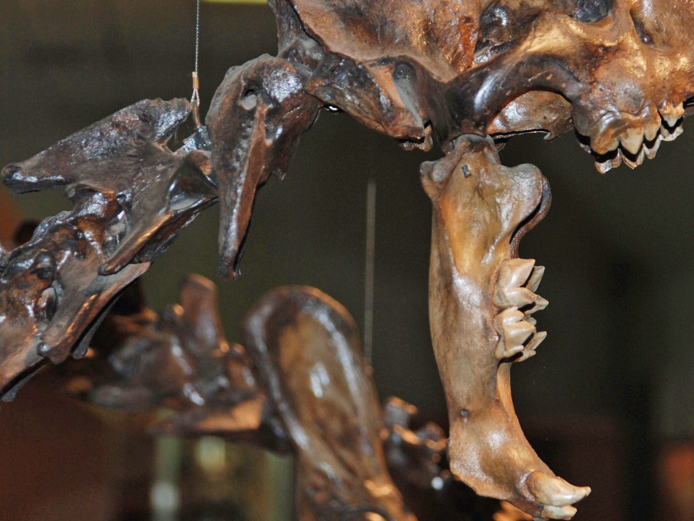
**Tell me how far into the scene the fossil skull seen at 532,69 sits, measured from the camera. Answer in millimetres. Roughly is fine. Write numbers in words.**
seven hundred eighty-nine millimetres

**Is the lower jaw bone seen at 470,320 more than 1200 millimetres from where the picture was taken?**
nope

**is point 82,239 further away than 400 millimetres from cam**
yep

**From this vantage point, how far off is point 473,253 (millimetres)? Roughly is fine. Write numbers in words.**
seven hundred eighty-eight millimetres

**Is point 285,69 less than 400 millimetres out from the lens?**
nope

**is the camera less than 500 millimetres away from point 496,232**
nope

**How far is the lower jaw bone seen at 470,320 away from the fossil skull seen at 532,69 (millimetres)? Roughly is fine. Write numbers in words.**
one hundred twenty-six millimetres

